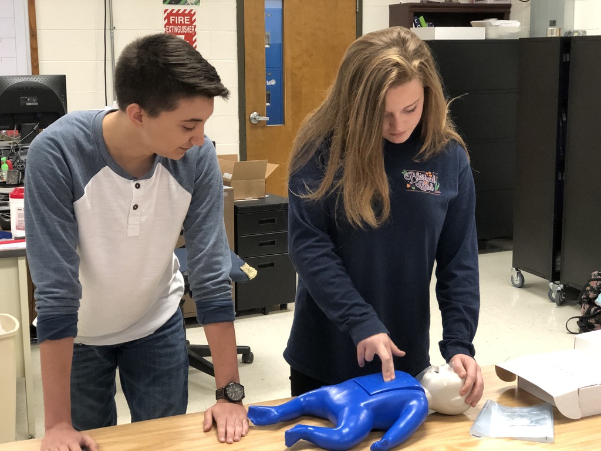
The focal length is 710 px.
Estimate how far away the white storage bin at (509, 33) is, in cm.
521.1
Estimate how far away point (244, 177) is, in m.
3.941
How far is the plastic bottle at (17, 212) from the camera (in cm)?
256.4
